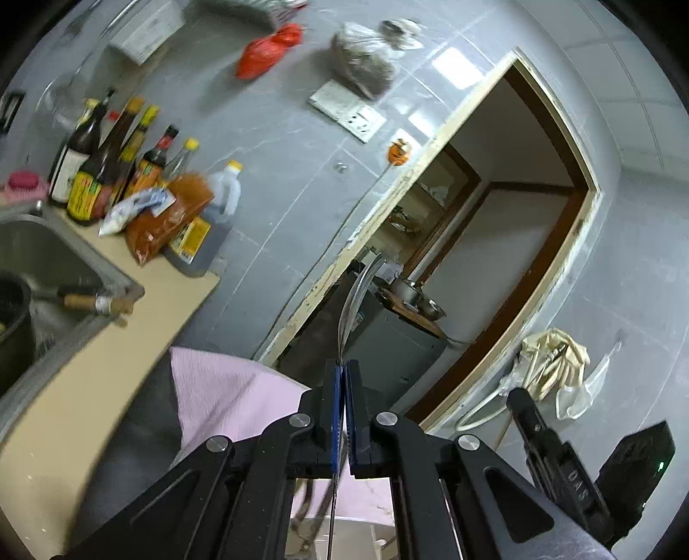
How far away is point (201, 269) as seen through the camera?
0.520 metres

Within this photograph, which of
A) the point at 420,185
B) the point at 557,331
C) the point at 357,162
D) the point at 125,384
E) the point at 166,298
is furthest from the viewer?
the point at 420,185

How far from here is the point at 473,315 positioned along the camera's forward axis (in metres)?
1.306

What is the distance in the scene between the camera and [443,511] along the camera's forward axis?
0.042m

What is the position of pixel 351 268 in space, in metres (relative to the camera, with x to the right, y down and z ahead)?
(0.082, -0.232, 1.901)

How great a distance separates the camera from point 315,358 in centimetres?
137.4

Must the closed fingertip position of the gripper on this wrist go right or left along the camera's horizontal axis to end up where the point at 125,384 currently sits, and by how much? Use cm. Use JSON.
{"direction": "left", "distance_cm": 24.1}

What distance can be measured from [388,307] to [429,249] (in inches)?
40.09

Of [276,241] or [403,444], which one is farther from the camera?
[276,241]

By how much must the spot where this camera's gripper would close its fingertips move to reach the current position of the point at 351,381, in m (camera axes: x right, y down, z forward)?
(0.005, -0.001, -0.024)

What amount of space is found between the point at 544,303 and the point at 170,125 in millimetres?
1324

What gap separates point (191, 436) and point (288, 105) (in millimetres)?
668

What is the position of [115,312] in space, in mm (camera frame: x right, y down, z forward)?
(-314, 18, 272)

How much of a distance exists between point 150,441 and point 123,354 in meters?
0.787

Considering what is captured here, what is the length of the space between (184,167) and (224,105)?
0.575ft

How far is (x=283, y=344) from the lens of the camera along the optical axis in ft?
2.355

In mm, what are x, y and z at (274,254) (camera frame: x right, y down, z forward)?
(-156, -109, 612)

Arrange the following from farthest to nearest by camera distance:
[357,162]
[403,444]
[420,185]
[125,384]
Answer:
[420,185] → [357,162] → [125,384] → [403,444]

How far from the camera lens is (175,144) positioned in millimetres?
458

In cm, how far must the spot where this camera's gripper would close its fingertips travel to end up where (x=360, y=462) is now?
6.5

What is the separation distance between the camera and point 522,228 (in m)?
1.259

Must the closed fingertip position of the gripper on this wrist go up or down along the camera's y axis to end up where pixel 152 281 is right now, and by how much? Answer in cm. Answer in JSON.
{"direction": "up", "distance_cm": 7.0}

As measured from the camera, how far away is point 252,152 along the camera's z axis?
0.511 metres

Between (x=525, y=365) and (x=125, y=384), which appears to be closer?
(x=125, y=384)

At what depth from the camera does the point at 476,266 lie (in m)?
1.483

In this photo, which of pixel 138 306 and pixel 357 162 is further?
pixel 357 162

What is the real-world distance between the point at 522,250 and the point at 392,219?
40.51 inches
